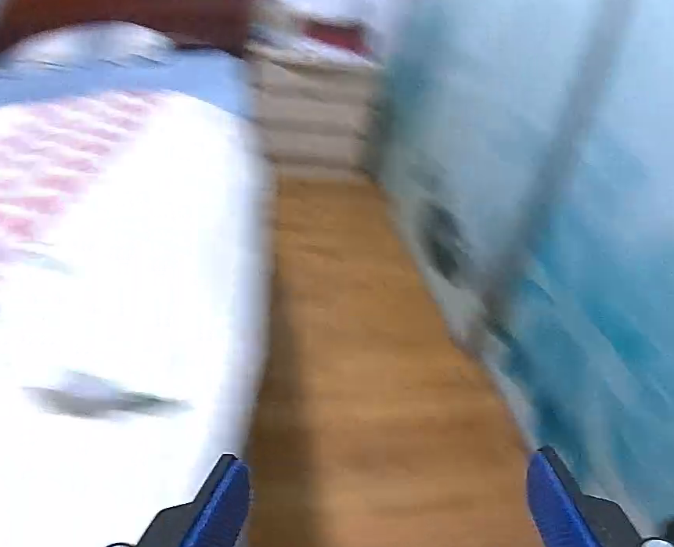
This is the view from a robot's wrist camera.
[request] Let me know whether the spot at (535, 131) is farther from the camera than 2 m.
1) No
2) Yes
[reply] 1
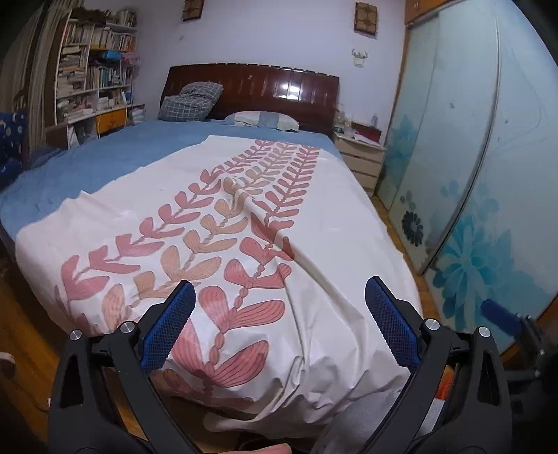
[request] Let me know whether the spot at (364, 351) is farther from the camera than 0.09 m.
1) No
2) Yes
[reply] 2
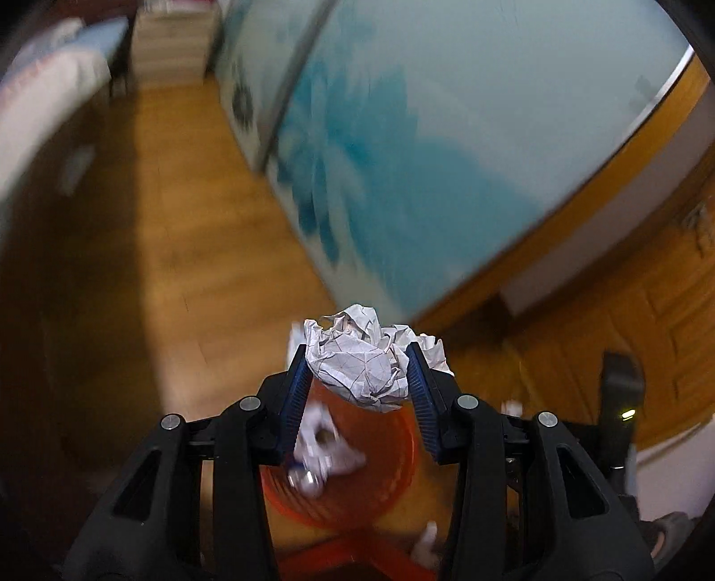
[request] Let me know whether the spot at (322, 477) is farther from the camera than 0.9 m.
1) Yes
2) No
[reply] 2
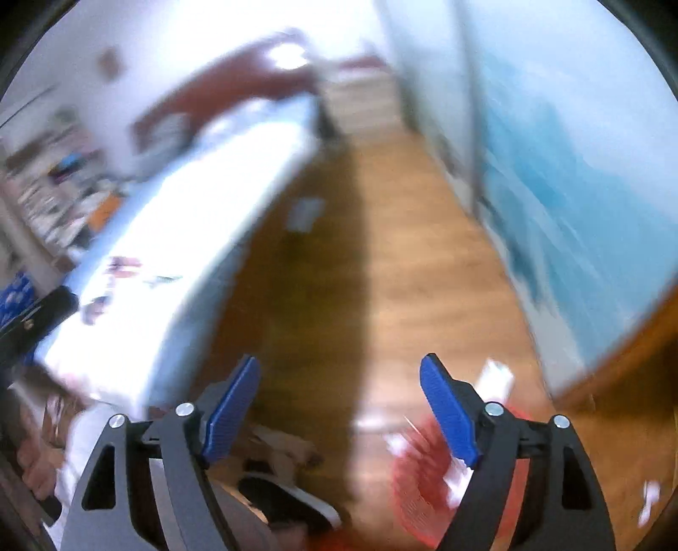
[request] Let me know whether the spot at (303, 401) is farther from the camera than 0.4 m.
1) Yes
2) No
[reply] 1
